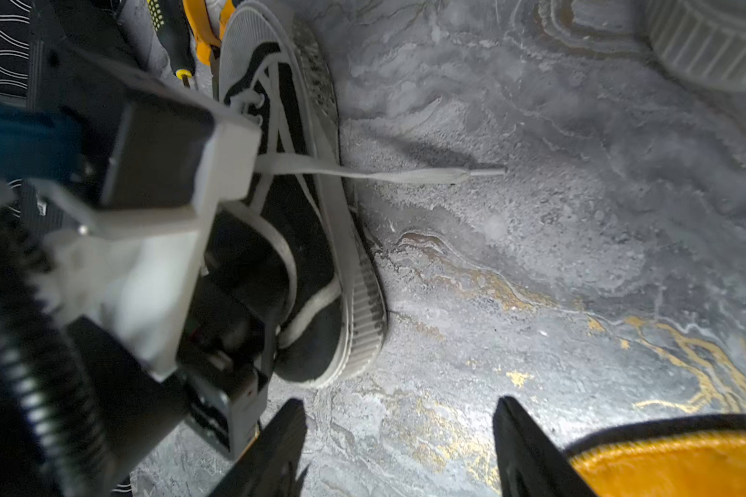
Straight-line range from the fingertips to the insole at pixel [727, 480]: 5.1 inches.
